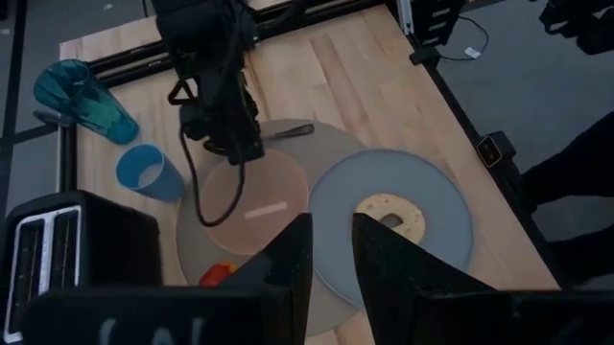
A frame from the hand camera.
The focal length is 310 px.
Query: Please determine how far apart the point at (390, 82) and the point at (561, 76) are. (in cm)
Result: 158 cm
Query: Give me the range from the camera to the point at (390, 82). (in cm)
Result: 63 cm
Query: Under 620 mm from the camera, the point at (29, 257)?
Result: Yes
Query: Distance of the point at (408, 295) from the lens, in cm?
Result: 6 cm
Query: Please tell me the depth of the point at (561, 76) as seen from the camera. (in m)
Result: 1.63 m
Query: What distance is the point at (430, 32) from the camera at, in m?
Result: 0.76 m
